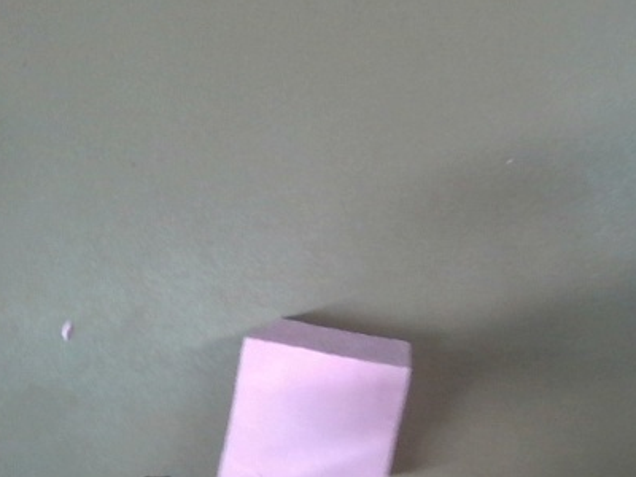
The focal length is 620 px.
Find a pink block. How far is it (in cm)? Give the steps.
Location: (314, 433)
Edge pixels: (230, 409), (396, 441)
Size in pixels = √((396 − 230)² + (441 − 409)²) = 169 px
Physical size ≈ 6.0 cm
Depth = focal length × physical size / size in pixels = 620 × 6.0 / 169 = 22.0 cm
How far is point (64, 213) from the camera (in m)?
0.275
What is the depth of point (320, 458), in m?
0.220
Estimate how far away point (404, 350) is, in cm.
25.3
